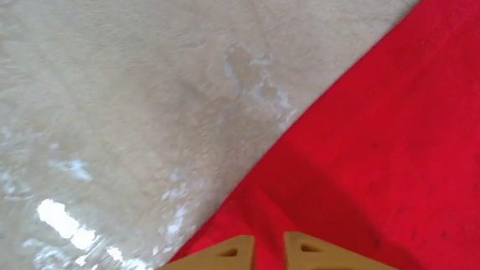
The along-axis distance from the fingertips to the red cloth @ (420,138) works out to 5.4 cm.
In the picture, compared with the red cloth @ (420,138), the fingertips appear lower.
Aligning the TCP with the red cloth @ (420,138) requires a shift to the right.
